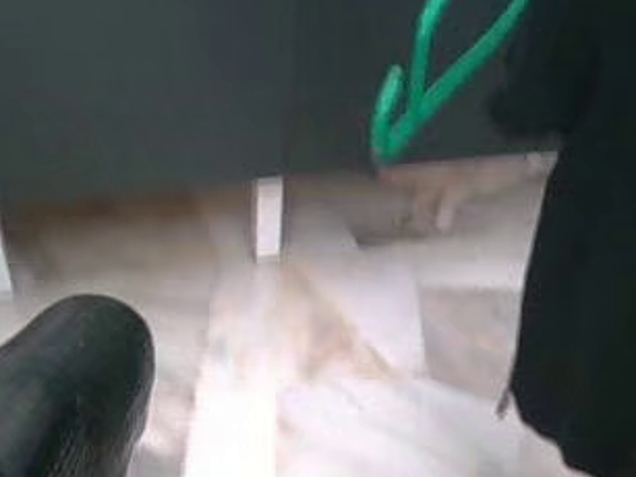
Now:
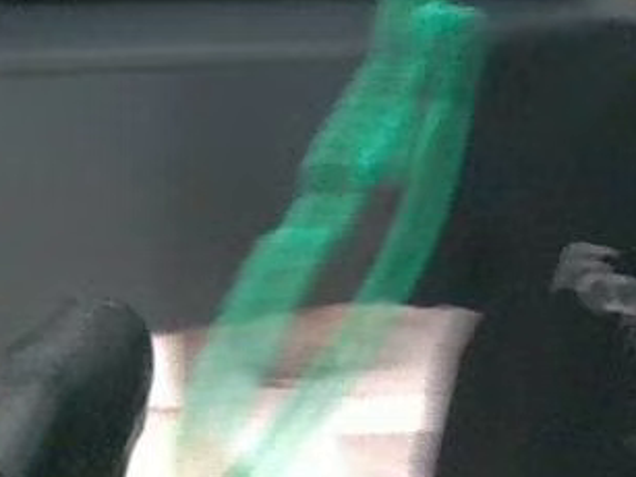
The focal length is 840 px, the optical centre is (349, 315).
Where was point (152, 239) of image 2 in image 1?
[277, 89]
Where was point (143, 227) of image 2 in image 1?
[271, 77]
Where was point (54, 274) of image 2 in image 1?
[193, 118]
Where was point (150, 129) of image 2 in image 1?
out of view
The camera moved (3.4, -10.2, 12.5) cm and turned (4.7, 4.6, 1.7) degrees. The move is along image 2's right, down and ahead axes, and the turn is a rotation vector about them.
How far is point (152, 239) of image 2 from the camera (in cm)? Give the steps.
In image 1: (277, 89)
Lens distortion: small
With the camera's turn undone = (277, 89) rotated by (-4.7, -4.6, -1.7) degrees = (205, 163)
Shift in y = 163 - 239 = -76 px
Pixels from centre = 163 - 315 = -152 px
Depth = (focal length · move down - pixels from centre · move ahead) / shift = (840 · (-10.2) - (-152) · 12.5) / (-76) = (-8568 - (-1900)) / (-76) = -6668 / (-76) = 87.7 cm
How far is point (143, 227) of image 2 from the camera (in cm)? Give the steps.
In image 1: (271, 77)
Lens distortion: small
With the camera's turn undone = (271, 77) rotated by (-4.7, -4.6, -1.7) degrees = (199, 151)
Shift in y = 151 - 227 = -76 px
Pixels from centre = 151 - 315 = -164 px
Depth = (focal length · move down - pixels from centre · move ahead) / shift = (840 · (-10.2) - (-164) · 12.5) / (-76) = (-8568 - (-2050)) / (-76) = -6518 / (-76) = 85.8 cm
